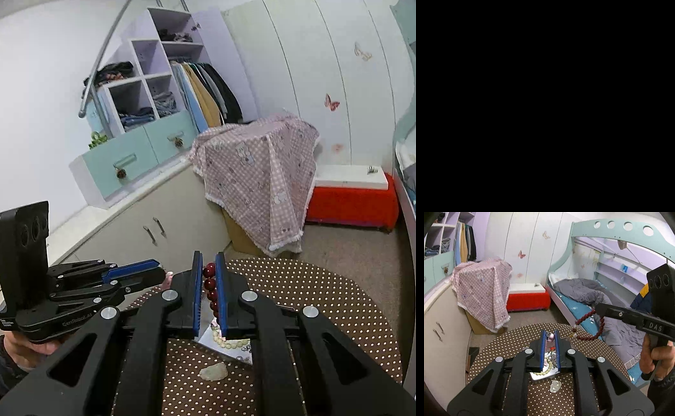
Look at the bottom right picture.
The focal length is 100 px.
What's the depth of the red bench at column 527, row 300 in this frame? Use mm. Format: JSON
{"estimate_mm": 1409}
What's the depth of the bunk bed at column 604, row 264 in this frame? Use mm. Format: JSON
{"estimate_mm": 1633}
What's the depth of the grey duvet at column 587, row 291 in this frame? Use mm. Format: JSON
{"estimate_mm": 1227}
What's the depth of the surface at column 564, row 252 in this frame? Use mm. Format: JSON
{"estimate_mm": 1493}
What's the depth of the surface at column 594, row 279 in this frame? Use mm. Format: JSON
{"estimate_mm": 2045}
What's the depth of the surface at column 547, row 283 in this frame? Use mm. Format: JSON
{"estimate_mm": 1657}
